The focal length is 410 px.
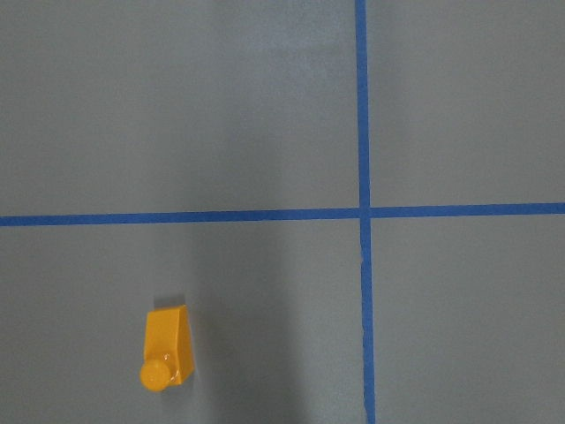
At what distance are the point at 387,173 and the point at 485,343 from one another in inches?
6.98

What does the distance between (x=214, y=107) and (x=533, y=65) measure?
29.7 centimetres

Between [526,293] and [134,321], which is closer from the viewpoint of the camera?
[526,293]

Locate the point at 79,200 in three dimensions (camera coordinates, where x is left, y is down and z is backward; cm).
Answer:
(20.3, -1.1, -40.4)

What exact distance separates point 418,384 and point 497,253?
14.0 centimetres

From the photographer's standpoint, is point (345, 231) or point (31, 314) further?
point (31, 314)

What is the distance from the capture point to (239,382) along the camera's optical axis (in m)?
0.388

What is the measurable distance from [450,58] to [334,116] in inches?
4.67

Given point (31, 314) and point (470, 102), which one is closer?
point (470, 102)

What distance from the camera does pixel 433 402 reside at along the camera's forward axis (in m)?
0.372

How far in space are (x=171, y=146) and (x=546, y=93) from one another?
35.1 centimetres

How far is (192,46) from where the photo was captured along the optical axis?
39.8cm

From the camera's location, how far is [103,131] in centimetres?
40.4

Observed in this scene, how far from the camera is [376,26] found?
38.3 centimetres

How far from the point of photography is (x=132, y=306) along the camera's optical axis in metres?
0.398

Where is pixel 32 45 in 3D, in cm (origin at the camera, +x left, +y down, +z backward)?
(25.5, -16.7, -41.2)

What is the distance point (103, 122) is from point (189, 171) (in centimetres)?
10.0

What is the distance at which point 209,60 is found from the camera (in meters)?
0.396

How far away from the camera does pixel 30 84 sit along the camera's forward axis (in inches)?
16.19

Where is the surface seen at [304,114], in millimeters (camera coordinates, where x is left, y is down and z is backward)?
(-19, -91, -387)

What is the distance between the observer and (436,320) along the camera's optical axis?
0.373 meters
